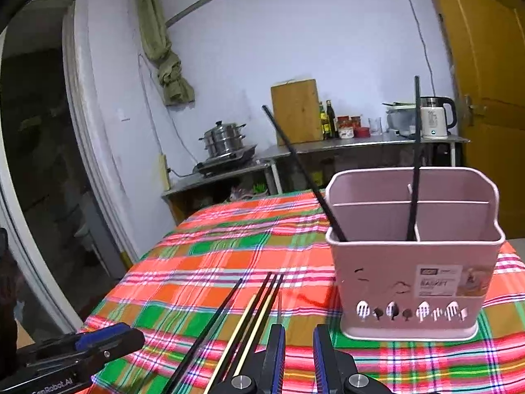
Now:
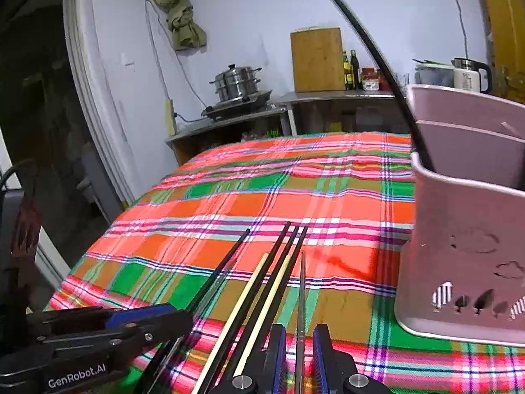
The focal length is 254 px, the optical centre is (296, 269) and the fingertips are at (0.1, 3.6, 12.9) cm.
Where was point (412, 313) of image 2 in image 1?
[349, 325]
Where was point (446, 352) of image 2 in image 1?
[374, 348]
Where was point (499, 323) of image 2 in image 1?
[412, 325]
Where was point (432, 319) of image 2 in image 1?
[363, 327]
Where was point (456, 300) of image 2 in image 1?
[374, 312]
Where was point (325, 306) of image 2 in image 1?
[294, 326]
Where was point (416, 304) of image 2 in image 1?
[349, 318]
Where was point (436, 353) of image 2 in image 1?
[367, 349]
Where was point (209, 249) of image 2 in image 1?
[213, 293]
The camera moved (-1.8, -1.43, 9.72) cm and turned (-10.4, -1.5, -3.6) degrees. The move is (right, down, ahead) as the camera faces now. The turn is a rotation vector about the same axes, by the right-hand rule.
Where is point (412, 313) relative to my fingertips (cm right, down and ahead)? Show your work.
In image 1: (349, 325)
Lens distortion: too large to triangulate
Depth ≈ 14.9 cm
Right of the camera ≈ 7.5 cm
Down from the camera ≈ 2.8 cm
From the fingertips = (right, down, depth) - fingertips = (7.5, 2.8, 14.9) - (0.1, 3.6, 12.9) = (7.4, -0.8, 2.0) cm
Would closing now pinch that exact spot? no
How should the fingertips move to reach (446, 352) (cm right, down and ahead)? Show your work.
In image 1: (374, 348)
Lens distortion: too large to triangulate
Depth ≈ 13.6 cm
Right of the camera ≈ 9.6 cm
Down from the camera ≈ 5.3 cm
From the fingertips = (right, down, depth) - fingertips = (9.6, 5.3, 13.6) - (0.1, 3.6, 12.9) = (9.5, 1.7, 0.7) cm
Would closing now pinch that exact spot? no
